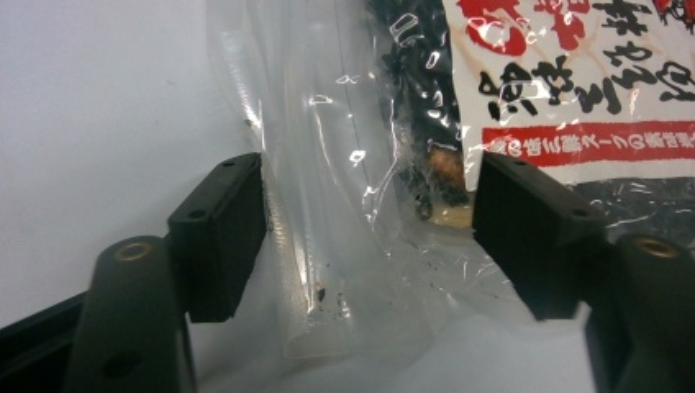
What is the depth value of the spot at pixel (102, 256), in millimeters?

approx. 65 mm

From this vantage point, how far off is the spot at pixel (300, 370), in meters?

approx. 0.092 m

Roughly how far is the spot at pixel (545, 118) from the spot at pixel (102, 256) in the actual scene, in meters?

approx. 0.118 m

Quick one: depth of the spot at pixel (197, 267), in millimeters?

approx. 68 mm

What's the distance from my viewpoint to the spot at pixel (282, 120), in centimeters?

approx. 11.0 cm

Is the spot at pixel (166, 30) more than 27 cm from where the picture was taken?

no

